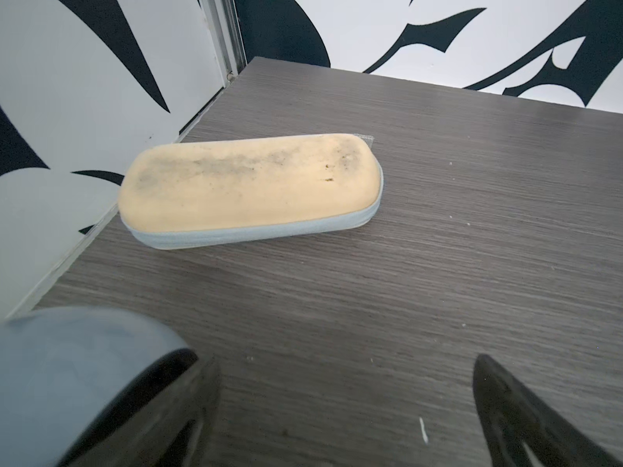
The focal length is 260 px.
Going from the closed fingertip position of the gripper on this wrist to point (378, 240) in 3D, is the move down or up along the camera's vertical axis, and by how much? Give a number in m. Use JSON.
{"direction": "up", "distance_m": 0.042}

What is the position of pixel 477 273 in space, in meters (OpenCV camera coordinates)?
(0.121, 0.027, 0.179)

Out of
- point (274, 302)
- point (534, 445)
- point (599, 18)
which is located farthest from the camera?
point (599, 18)

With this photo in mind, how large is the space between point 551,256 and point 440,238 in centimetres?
8.7

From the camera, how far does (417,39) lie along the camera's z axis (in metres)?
0.34

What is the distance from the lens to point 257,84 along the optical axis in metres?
0.36

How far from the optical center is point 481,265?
0.18 m

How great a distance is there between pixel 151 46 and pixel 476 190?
1.263ft

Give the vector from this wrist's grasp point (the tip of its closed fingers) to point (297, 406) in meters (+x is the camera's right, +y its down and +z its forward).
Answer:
(-0.018, 0.037, 0.045)

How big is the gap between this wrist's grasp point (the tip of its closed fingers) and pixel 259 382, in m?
0.07

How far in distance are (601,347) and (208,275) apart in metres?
0.26

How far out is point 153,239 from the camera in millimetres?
177

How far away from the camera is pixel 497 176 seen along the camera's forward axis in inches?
9.32

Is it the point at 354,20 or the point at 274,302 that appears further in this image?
the point at 354,20

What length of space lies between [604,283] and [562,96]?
0.30m

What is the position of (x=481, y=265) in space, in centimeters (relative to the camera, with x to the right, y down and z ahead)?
(12.7, 2.2, 18.2)

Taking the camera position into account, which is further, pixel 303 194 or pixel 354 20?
pixel 354 20

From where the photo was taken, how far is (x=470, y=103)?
0.33 m

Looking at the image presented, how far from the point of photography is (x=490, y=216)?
0.21 meters

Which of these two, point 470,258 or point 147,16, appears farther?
point 147,16

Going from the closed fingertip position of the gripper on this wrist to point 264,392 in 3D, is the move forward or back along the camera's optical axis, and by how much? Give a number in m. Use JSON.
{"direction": "forward", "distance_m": 0.050}

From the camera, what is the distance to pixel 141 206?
17.3 cm

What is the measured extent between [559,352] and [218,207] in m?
0.23

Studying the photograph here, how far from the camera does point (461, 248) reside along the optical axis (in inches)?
7.51

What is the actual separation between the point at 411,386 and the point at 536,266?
13.1 centimetres

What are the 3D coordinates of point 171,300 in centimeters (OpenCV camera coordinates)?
(-8.8, 4.0, 17.9)

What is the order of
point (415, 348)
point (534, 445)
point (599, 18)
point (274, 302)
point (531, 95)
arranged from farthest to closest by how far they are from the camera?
point (531, 95), point (599, 18), point (274, 302), point (415, 348), point (534, 445)
